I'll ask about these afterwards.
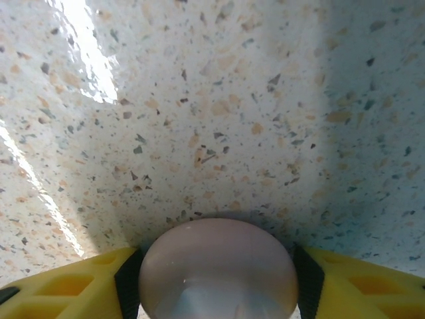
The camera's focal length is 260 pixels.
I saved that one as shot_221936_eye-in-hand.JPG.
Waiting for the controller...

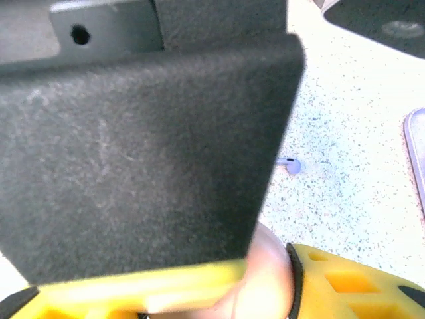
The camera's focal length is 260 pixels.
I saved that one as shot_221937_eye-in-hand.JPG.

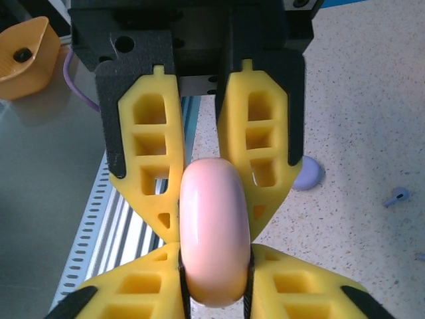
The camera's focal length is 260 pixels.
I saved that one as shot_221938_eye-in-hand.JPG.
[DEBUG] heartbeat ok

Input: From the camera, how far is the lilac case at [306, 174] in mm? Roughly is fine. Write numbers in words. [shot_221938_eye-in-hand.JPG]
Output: three hundred forty-one millimetres
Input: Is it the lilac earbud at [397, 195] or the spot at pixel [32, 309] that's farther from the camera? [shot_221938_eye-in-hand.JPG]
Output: the spot at pixel [32, 309]
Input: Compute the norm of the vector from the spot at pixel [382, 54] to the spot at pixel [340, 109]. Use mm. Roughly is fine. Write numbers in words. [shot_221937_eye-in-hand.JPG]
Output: one hundred twenty-three millimetres
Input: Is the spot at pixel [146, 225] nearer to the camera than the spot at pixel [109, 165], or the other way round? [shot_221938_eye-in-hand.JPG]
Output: the spot at pixel [109, 165]
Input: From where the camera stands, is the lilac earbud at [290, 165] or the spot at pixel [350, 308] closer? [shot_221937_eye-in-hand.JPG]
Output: the spot at pixel [350, 308]
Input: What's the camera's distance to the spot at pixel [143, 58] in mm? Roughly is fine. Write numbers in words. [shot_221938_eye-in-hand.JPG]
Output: eighty-three millimetres
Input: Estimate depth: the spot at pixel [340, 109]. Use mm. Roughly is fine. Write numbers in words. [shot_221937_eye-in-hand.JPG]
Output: three hundred twenty-five millimetres
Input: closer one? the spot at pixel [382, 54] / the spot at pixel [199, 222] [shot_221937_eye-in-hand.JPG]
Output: the spot at pixel [199, 222]
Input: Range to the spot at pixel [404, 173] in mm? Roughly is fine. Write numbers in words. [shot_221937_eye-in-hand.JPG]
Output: three hundred twelve millimetres
